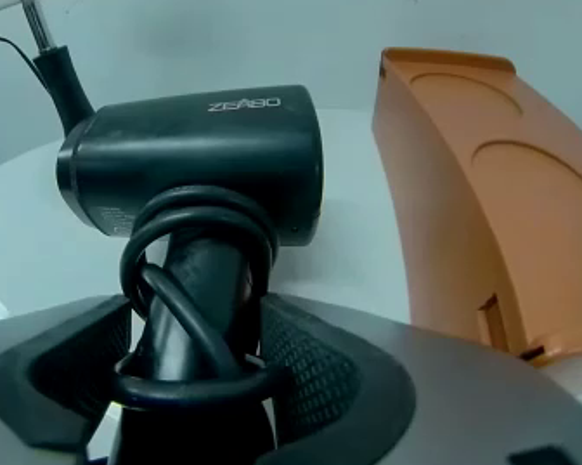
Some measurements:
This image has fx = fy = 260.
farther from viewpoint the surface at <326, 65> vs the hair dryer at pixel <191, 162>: surface at <326, 65>
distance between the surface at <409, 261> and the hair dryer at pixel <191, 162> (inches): 5
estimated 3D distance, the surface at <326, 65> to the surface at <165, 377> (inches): 11
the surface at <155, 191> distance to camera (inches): 4
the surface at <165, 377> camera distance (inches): 3
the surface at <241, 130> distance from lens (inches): 4
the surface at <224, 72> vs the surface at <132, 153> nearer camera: surface at <132, 153>
